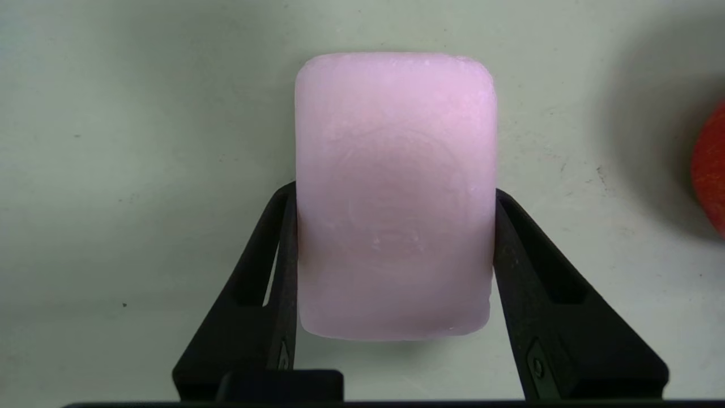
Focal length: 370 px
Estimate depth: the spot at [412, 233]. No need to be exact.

Estimated at 0.11 m.

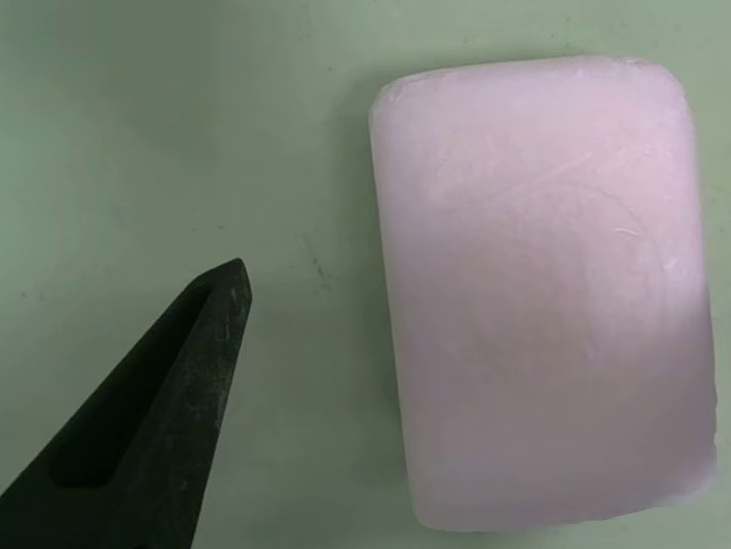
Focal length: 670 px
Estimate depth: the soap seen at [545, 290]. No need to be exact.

Estimated at 0.12 m.

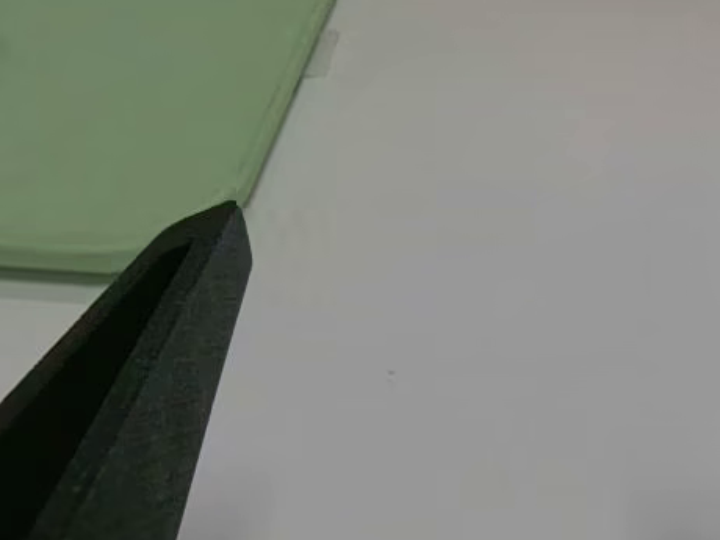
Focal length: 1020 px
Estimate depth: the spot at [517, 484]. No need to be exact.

Estimated at 0.22 m.

